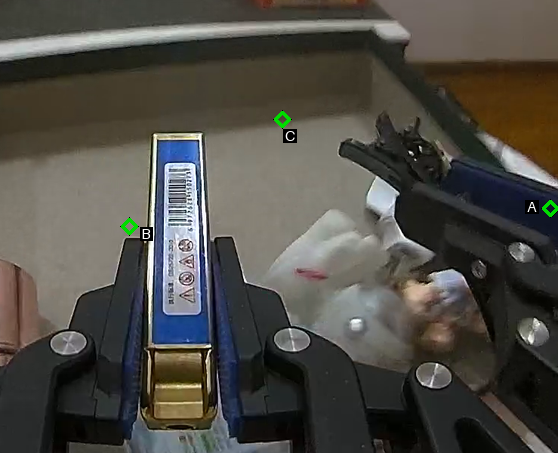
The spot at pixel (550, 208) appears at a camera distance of 12.1 centimetres.
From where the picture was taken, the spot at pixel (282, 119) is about 29.7 centimetres away.
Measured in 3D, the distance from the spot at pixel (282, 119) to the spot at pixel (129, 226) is 12.6 centimetres.
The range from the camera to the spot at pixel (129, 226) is 22.6 centimetres.
